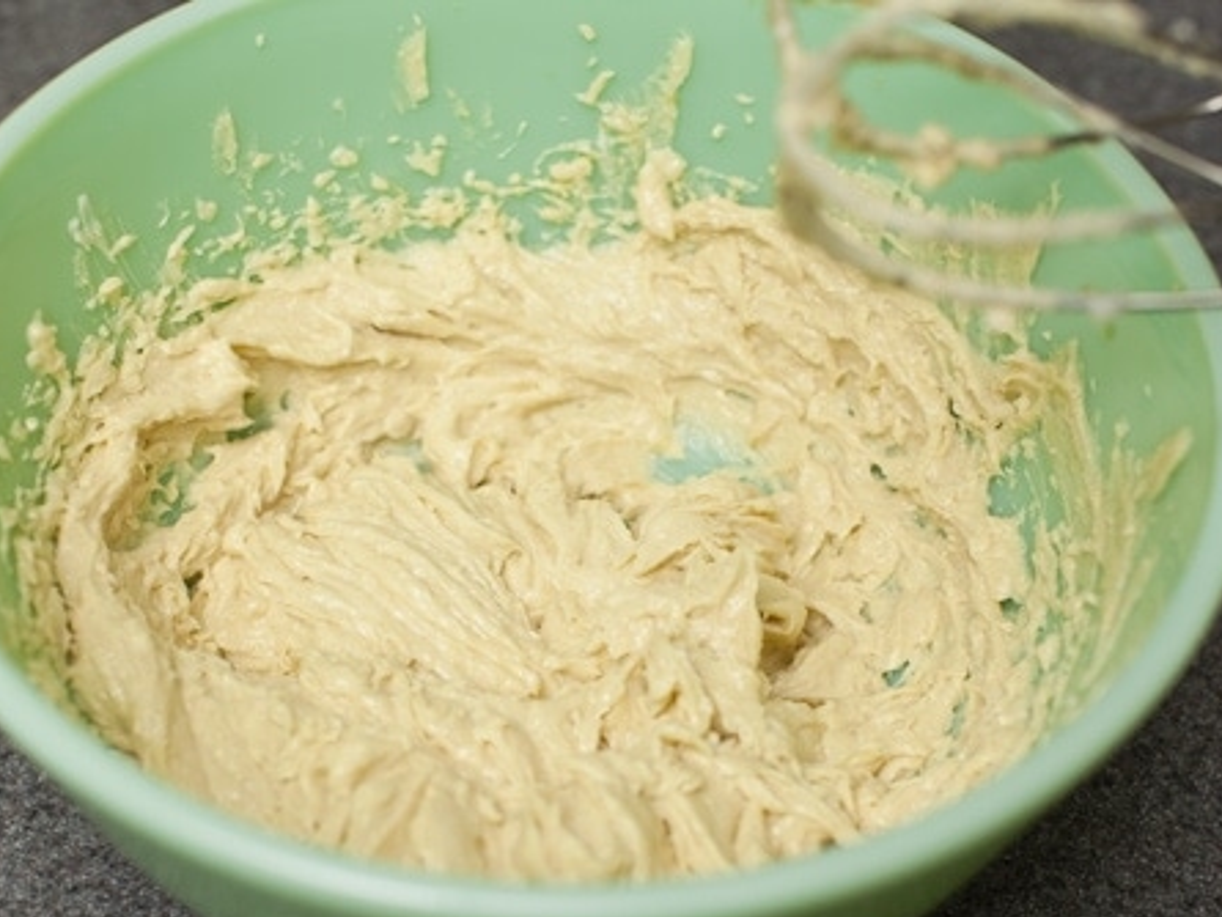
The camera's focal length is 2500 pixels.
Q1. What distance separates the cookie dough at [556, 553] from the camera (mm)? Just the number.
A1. 471

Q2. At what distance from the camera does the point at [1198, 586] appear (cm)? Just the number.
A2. 38.2

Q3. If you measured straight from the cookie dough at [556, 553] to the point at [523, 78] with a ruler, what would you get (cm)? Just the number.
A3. 9.0

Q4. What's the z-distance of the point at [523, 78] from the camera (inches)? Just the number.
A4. 18.7

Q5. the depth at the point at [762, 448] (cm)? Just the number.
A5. 49.4

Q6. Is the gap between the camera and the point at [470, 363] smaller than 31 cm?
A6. no

